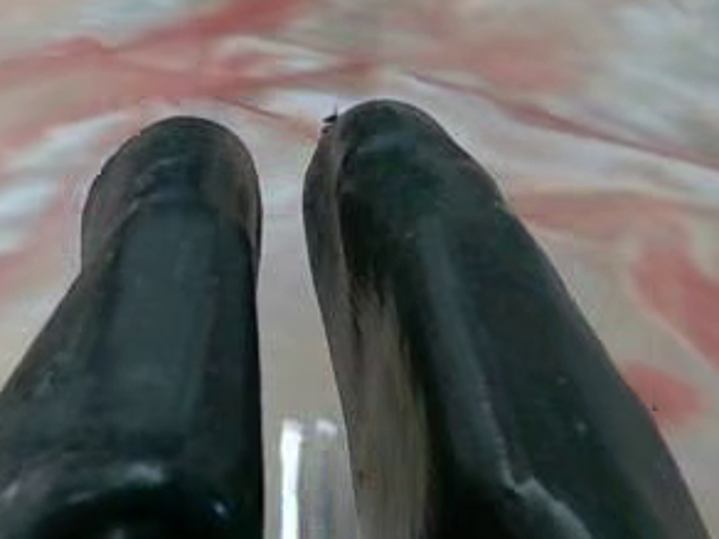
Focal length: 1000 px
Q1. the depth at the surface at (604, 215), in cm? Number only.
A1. 26.1

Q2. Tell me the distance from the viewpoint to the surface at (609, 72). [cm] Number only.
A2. 32.8

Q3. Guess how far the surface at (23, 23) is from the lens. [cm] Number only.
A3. 32.2

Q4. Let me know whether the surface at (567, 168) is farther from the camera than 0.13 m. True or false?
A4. True

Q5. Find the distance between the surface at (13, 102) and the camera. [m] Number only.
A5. 0.282

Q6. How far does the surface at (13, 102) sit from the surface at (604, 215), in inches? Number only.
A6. 6.7

